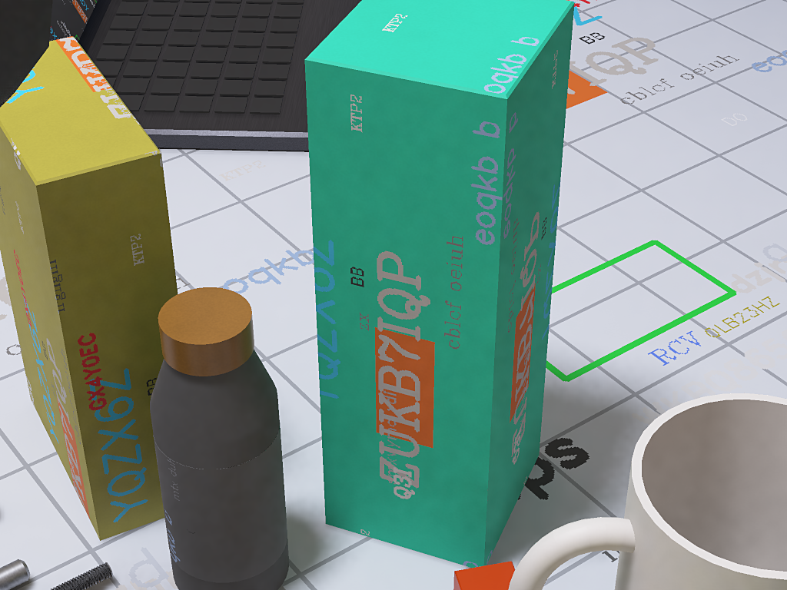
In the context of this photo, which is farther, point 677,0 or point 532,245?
point 677,0

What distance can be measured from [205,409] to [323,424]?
0.215 feet

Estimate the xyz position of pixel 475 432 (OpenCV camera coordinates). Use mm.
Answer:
(28, 47, 493)

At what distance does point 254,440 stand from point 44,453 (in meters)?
0.144

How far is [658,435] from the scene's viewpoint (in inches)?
17.88

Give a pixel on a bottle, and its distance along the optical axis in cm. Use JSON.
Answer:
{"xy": [218, 446], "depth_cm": 47.1}

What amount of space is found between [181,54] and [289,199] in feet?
0.484

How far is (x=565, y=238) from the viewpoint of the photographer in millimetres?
704

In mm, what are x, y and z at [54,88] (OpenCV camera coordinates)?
(-116, -71, 497)

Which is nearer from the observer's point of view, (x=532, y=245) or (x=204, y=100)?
(x=532, y=245)

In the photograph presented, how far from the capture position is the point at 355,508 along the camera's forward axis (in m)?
0.540

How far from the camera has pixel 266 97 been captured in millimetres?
788

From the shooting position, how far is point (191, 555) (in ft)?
1.657

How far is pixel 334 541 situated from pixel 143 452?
7.9 cm

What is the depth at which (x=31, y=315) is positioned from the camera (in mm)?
537

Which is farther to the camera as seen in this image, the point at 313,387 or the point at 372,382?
the point at 313,387

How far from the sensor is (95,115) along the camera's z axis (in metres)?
0.482

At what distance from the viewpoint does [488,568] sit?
0.507 metres
